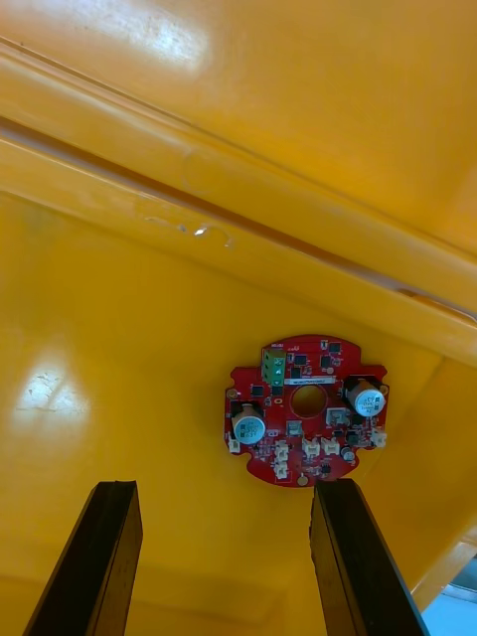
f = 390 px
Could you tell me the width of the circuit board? From the image, the width of the circuit board is estimated at 9.1 centimeters.
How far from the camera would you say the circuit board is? The circuit board is at a depth of 22.0 centimeters.
